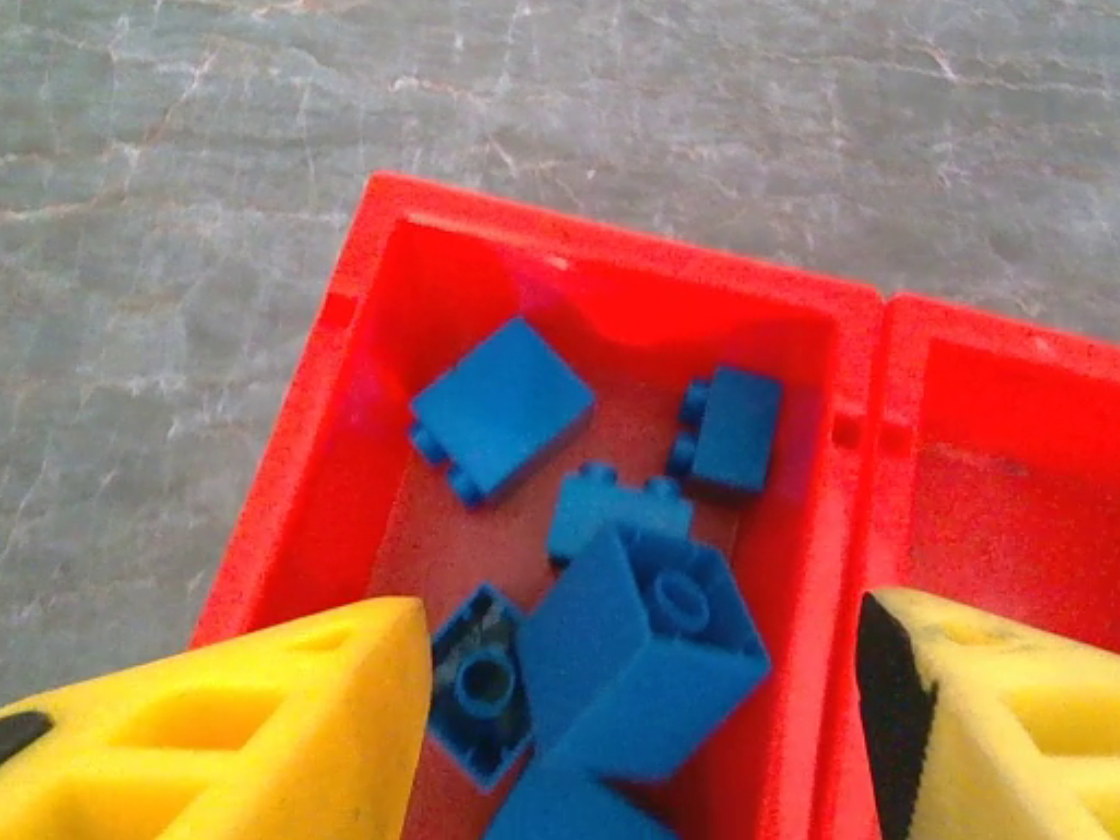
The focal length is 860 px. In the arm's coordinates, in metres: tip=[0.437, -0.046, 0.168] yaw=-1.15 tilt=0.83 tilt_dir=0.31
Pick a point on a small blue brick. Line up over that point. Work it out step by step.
Small blue brick: at (479, 721)
Where the gripper would land: (589, 645)
Offset right in the picture ≈ -0.023 m
Offset up in the picture ≈ -0.016 m
Picture right, in the arm's axes = (cos(yaw), sin(yaw)) = (cos(-1.15), sin(-1.15)) = (0.408, -0.913)
Picture up, in the arm's axes = (-sin(yaw), cos(yaw)) = (0.913, 0.408)
Move = offset right · picture right + offset up · picture up = -0.023 · (0.408, -0.913) + (-0.016) · (0.913, 0.408) = (-0.024, 0.014) m
New position = tip + move = (0.437, -0.046) + (-0.024, 0.014) = (0.413, -0.032) m
Distance to move = √((-0.024)² + 0.014²) = 0.028 m
Lined up before the move (within 0.02 m)? 0.028 ≥ 0.02, so no
